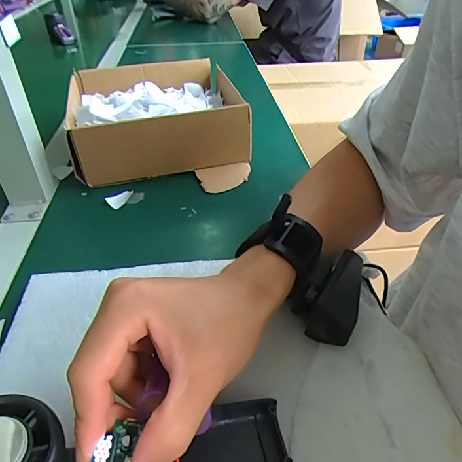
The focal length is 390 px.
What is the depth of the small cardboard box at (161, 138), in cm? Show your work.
Edge pixels: (64, 125), (252, 125)
Physical size: about 25.4 cm
Apparent size = 252 - 64 = 188 px
Depth = focal length * physical size / apparent size = 390 * 25.4 / 188 = 52.7 cm
